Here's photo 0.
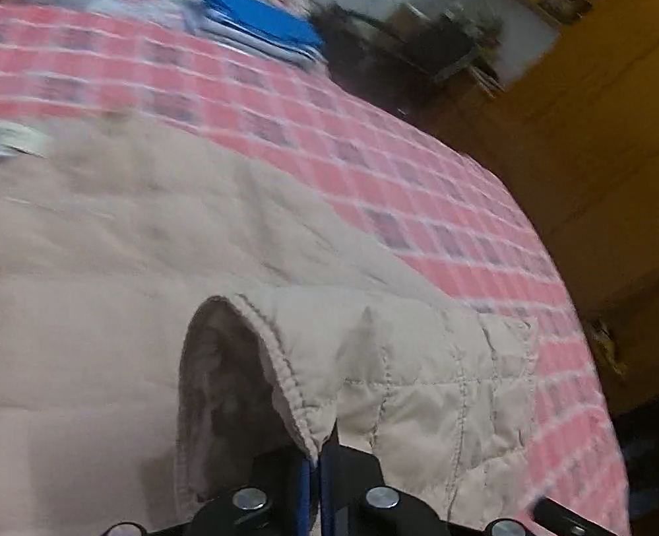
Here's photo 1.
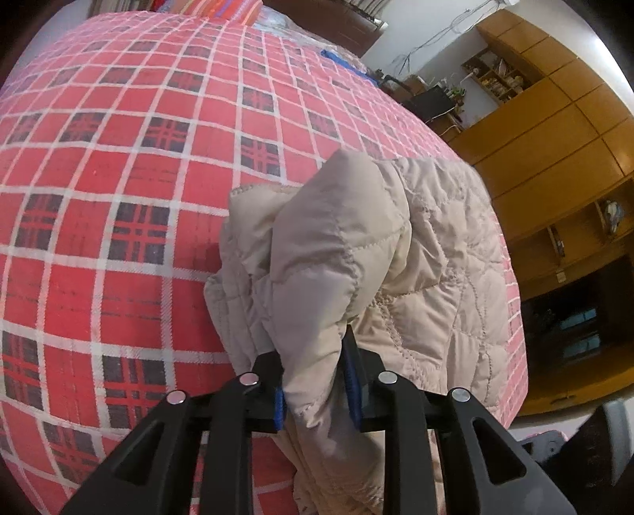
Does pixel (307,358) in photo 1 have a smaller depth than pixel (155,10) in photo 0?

Yep

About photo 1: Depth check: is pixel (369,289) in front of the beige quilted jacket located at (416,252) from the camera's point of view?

Yep

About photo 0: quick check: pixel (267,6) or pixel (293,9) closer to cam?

Pixel (267,6)

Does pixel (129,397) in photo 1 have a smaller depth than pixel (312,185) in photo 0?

Yep

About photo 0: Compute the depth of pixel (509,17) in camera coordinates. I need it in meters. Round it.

About 2.3m

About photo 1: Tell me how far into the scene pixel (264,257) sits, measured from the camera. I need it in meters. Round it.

About 0.1m

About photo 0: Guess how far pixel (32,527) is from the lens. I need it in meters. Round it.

About 0.1m

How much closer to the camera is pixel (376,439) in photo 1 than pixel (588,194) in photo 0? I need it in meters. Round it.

1.3m

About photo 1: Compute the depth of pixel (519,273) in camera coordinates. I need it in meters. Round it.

About 1.5m

